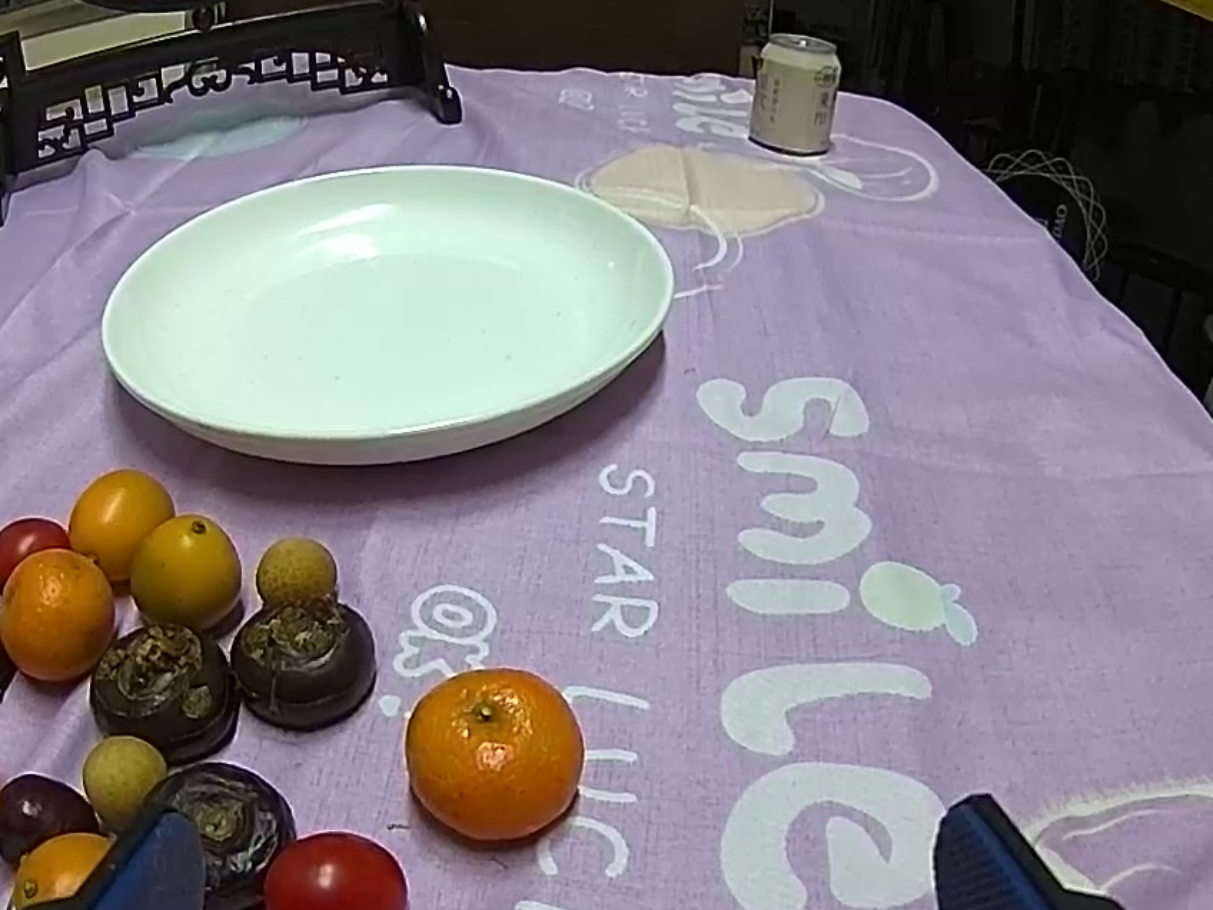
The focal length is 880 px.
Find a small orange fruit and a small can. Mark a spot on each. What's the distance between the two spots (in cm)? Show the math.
Small orange fruit: pixel (494, 743), depth ≈ 20.7 cm
Small can: pixel (796, 96), depth ≈ 58.6 cm
Gap in the image plane ≈ 43.4 cm
Depth gap = 58.6 - 20.7 = 37.9 cm
Straight-line distance = √(gap in the image plane² + depth gap²) = √(43.4² + 37.9²) = 57.6 cm
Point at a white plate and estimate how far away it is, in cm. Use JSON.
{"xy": [398, 309], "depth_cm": 39.8}
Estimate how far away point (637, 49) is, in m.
1.190
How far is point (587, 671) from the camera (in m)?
0.262
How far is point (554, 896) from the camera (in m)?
0.207
